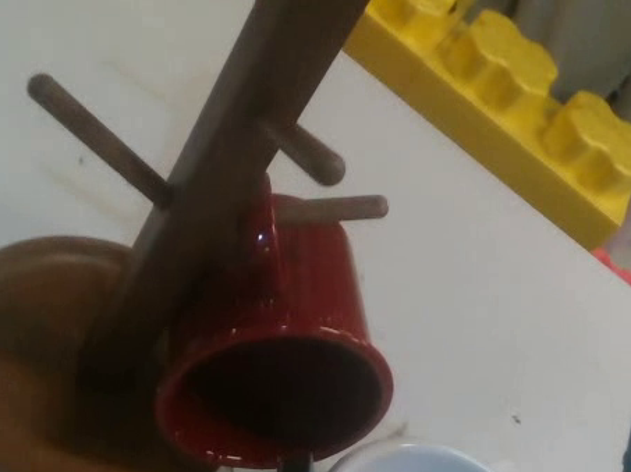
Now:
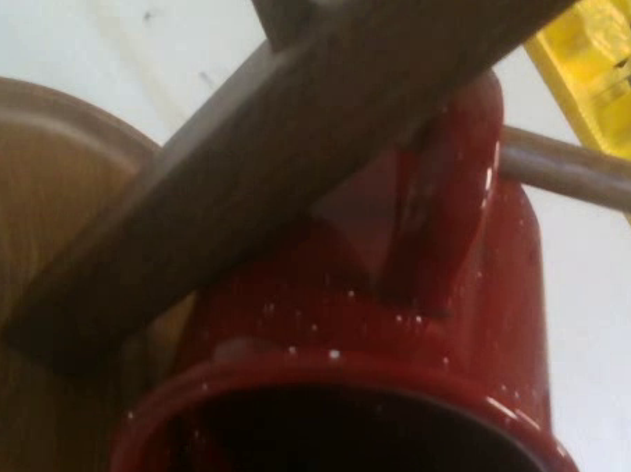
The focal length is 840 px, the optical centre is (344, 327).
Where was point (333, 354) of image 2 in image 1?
[233, 330]
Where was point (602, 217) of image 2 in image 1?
[444, 161]
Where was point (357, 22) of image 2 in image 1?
[189, 195]
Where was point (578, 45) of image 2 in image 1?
[407, 14]
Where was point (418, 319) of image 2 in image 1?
[271, 301]
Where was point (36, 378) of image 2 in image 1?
[103, 397]
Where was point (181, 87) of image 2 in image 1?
[118, 198]
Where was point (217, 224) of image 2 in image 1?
[166, 290]
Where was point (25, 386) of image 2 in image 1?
[100, 403]
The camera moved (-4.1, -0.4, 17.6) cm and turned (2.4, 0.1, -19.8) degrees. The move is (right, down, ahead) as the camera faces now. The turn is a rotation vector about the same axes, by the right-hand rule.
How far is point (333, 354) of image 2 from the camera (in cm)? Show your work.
In image 1: (233, 330)
Lens distortion: small
Without the rotation = (233, 330) rotated by (-2.4, -0.1, 19.8) degrees = (231, 326)
Disparity in x = 231 − 333 = -102 px
Pixels from centre = 231 − 344 = -113 px
Depth = (focal length × move right − pixels from centre × move ahead) / disparity = (840 × (-4.1) − (-113) × 17.6) / (-102) = (-3444 − (-1988.8)) / (-102) = -1455.2 / (-102) = 14.3 cm
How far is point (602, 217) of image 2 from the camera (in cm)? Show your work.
In image 1: (444, 161)
Lens distortion: small
Without the rotation = (444, 161) rotated by (-2.4, -0.1, 19.8) degrees = (486, 240)
Disparity in x = 486 − 602 = -116 px
Pixels from centre = 486 − 344 = 142 px
Depth = (focal length × move right − pixels from centre × move ahead) / disparity = (840 × (-4.1) − 142 × 17.6) / (-116) = (-3444 − 2499.2) / (-116) = -5943.2 / (-116) = 51.2 cm
